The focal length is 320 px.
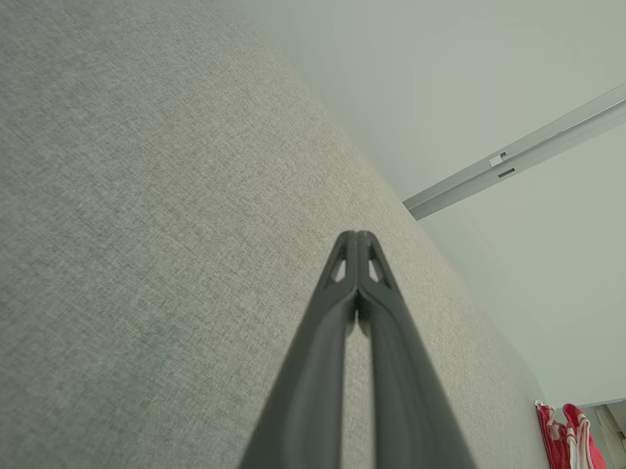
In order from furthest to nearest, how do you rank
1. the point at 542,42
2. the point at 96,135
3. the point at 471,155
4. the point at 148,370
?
the point at 471,155 → the point at 542,42 → the point at 96,135 → the point at 148,370

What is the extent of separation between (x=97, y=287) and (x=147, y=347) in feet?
0.11

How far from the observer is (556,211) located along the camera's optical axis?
67.5 centimetres

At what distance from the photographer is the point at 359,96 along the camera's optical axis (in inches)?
25.09

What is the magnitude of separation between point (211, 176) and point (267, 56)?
19.3 cm

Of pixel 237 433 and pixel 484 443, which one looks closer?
pixel 237 433

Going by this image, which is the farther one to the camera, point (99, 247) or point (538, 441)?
point (538, 441)

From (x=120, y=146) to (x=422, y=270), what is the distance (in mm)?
318

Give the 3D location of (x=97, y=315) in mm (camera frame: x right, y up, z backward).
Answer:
(-86, -32, -134)

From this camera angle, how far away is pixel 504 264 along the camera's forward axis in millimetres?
798

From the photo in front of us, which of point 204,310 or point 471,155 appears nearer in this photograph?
point 204,310

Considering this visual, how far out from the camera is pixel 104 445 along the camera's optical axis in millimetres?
122

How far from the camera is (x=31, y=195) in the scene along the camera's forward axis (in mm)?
133

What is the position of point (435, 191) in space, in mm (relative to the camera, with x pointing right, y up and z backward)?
(291, 102, -728)

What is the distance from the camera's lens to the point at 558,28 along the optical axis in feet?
1.55

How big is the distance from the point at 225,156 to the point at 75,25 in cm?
10.5

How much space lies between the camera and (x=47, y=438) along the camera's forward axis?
11.2 cm

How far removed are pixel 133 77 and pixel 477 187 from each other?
2.298ft

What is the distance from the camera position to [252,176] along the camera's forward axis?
22.3 cm

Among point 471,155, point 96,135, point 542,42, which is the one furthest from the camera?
point 471,155

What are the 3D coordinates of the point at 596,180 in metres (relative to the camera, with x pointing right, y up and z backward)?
(0.606, 0.116, -0.609)

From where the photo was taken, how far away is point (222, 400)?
15.5cm

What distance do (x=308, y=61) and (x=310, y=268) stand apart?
1.780 feet
